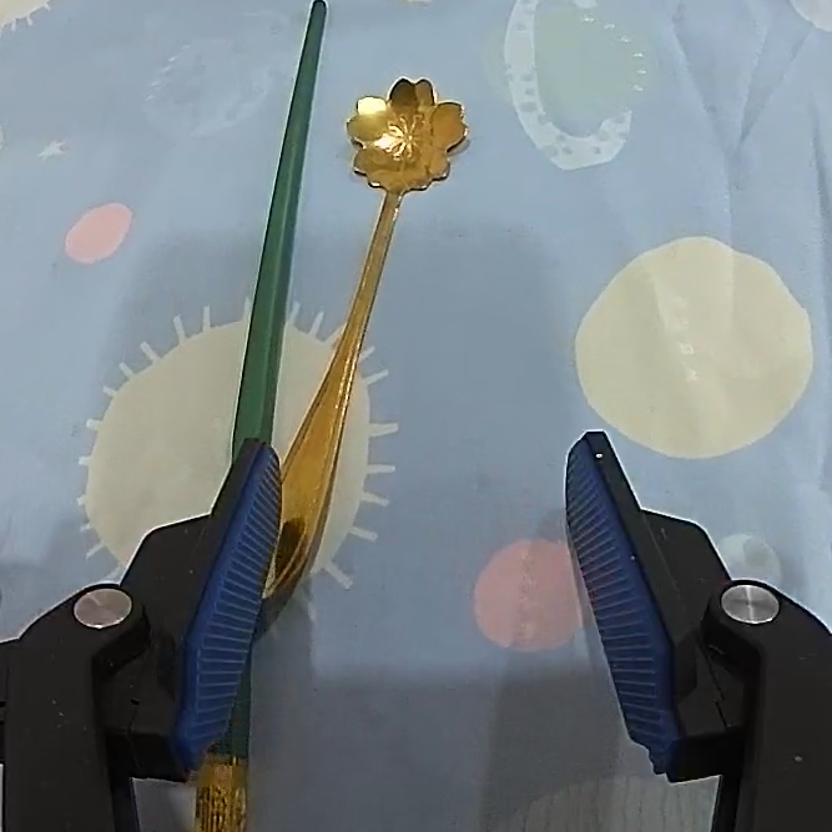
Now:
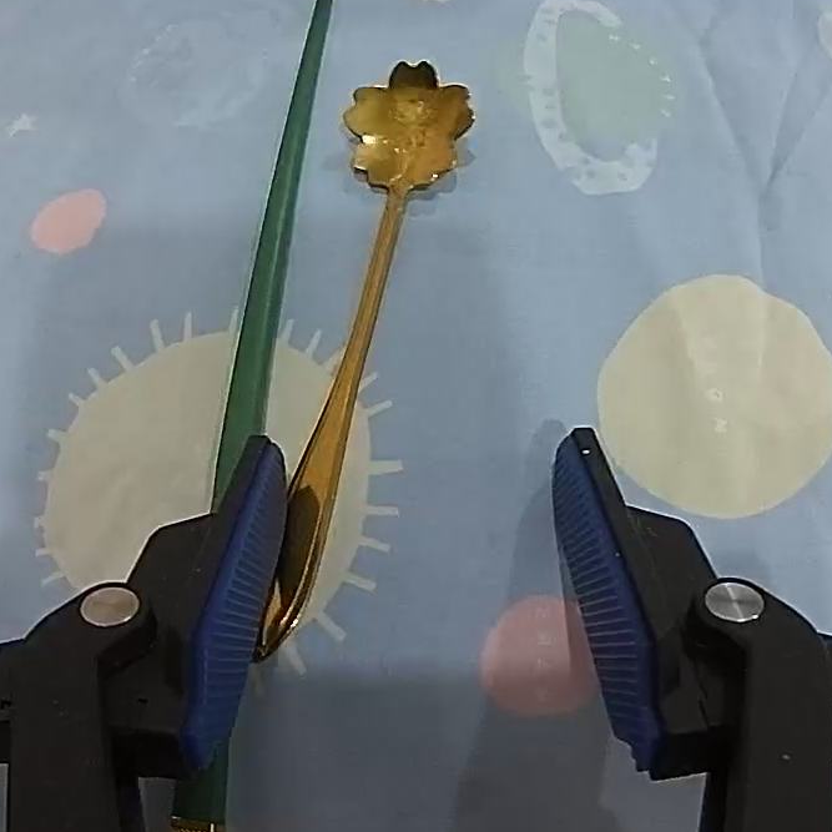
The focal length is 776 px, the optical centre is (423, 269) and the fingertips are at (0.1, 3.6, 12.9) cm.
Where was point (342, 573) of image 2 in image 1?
[347, 526]
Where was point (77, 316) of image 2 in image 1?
[110, 316]
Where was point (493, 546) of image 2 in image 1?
[483, 493]
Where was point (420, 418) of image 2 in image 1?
[415, 384]
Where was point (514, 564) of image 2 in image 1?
[503, 509]
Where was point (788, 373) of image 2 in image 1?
[757, 324]
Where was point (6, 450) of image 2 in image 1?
[52, 439]
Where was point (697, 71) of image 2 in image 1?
[669, 44]
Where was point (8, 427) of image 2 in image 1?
[52, 418]
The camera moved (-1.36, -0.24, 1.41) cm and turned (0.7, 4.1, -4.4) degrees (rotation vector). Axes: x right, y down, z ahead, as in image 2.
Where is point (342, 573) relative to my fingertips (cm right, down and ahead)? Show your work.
Same point in image 1: (347, 526)
Lens distortion: large, but it has little effect on this depth
Corrected for the turn = (347, 526) rotated by (-0.7, -4.1, 4.4) degrees = (270, 530)
Disparity in x = 270 - 342 = -72 px
Pixels from centre = 270 - 423 = -153 px
Depth = (focal length · move right - pixels from centre · move ahead) / disparity = (776 · (-1.36) - (-153) · 1.41) / (-72) = (-1055.36 - (-215.73)) / (-72) = -839.63 / (-72) = 11.7 cm
Right of the camera ≈ -1.3 cm
Down from the camera ≈ 4.9 cm
Offset = (right, down, depth) - fingertips = (-1.3, 4.9, 11.7) - (0.1, 3.6, 12.9) = (-1.4, 1.3, -1.2) cm
Would the fingertips close on that exact spot? yes
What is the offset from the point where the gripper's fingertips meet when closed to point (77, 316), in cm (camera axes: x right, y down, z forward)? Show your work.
Same point in image 1: (110, 316)
Lens distortion: large, but it has little effect on this depth
Corrected for the turn = (110, 316) rotated by (-0.7, -4.1, 4.4) degrees = (40, 300)
Disparity in x = 40 - 77 = -37 px
Pixels from centre = 40 - 423 = -383 px
Depth = (focal length · move right - pixels from centre · move ahead) / disparity = (776 · (-1.36) - (-383) · 1.41) / (-37) = (-1055.36 - (-540.03)) / (-37) = -515.33 / (-37) = 13.9 cm
Right of the camera ≈ -6.7 cm
Down from the camera ≈ 0.9 cm
Offset = (right, down, depth) - fingertips = (-6.7, 0.9, 13.9) - (0.1, 3.6, 12.9) = (-6.8, -2.7, 1.0) cm
Would the fingertips close on that exact spot? no
